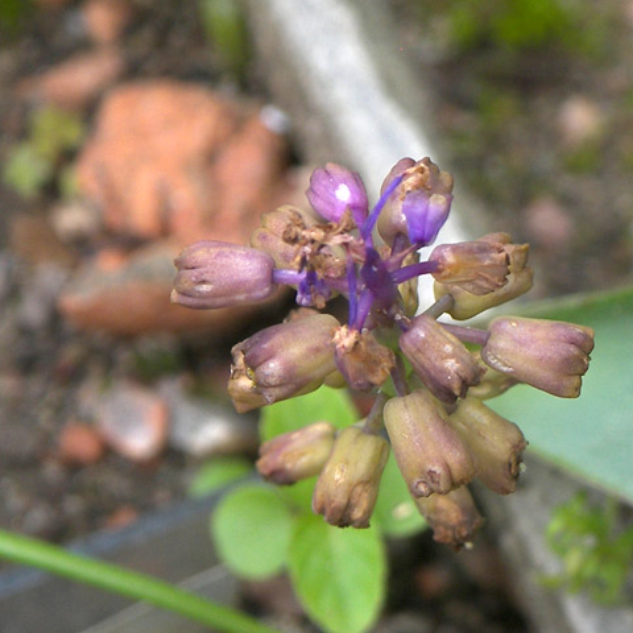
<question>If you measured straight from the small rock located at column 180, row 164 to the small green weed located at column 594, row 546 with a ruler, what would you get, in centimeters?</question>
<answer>~11.0 cm</answer>
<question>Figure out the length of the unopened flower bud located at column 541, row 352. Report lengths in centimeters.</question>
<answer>~1.1 cm</answer>
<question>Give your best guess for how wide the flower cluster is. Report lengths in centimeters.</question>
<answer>~3.9 cm</answer>
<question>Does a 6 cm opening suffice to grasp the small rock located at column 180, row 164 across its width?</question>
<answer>yes</answer>
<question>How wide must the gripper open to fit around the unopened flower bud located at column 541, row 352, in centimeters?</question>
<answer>~0.7 cm</answer>
